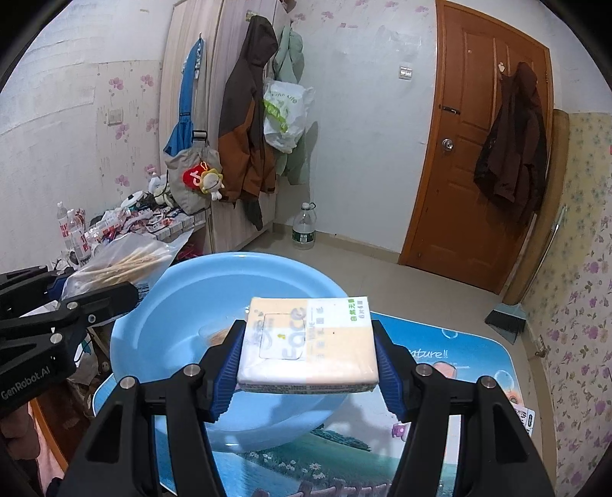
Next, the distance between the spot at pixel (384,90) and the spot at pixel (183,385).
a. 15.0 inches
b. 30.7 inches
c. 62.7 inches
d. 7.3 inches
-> c. 62.7 inches
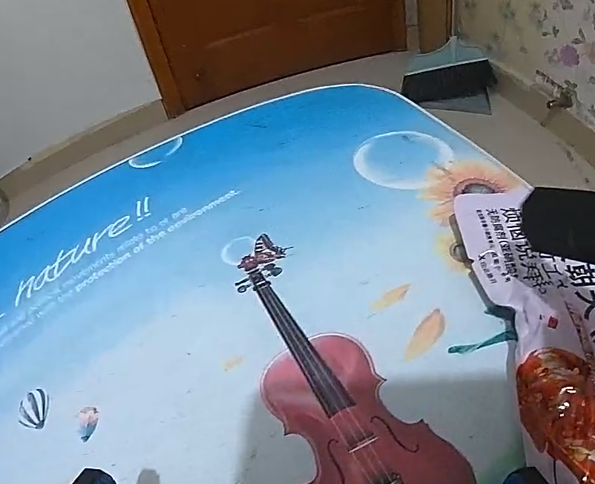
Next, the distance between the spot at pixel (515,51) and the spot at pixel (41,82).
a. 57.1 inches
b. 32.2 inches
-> a. 57.1 inches
